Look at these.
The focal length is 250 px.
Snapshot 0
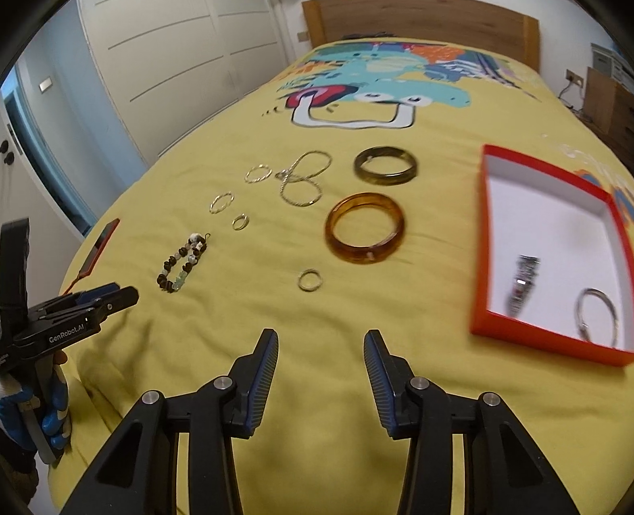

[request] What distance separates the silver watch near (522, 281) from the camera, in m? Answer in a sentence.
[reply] The silver watch near (522, 281) lies at roughly 0.153 m from the camera.
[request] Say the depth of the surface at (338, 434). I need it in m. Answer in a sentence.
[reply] The picture puts the surface at (338, 434) at a depth of 0.132 m.
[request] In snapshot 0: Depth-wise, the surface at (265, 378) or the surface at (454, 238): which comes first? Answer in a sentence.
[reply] The surface at (265, 378) and the surface at (454, 238) differ in depth, and the closer of them is the surface at (265, 378).
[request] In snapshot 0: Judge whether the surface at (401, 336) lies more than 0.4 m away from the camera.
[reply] No
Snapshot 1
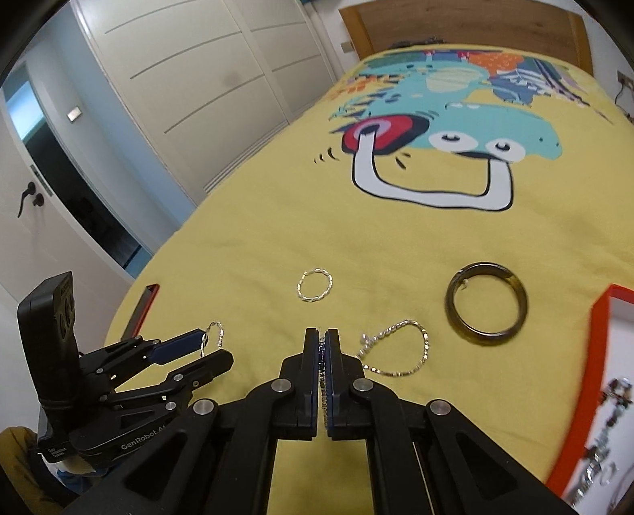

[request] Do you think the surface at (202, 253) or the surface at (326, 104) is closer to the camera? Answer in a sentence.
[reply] Between the surface at (202, 253) and the surface at (326, 104), the one that comes first in depth is the surface at (202, 253).
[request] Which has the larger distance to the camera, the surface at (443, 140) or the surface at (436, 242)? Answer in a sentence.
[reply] Of the two, the surface at (443, 140) and the surface at (436, 242), the farther is the surface at (443, 140).
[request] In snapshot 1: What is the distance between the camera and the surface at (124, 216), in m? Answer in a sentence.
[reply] Along the camera's viewing axis, the surface at (124, 216) is 1.080 m out.
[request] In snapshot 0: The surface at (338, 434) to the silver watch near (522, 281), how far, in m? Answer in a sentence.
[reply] The 3D distance between the surface at (338, 434) and the silver watch near (522, 281) comes to 0.186 m.
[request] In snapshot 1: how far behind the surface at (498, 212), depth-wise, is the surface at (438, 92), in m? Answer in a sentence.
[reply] Depth-wise, the surface at (438, 92) exceeds the surface at (498, 212) by 0.319 m.
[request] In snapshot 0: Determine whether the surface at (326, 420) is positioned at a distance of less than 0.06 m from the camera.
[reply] No
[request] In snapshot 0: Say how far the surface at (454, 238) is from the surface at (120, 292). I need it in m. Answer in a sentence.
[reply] The surface at (454, 238) and the surface at (120, 292) sit about 0.310 m from each other.
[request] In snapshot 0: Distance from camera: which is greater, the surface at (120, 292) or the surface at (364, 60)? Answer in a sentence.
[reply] Of the surface at (120, 292) and the surface at (364, 60), the more remote from the camera is the surface at (364, 60).
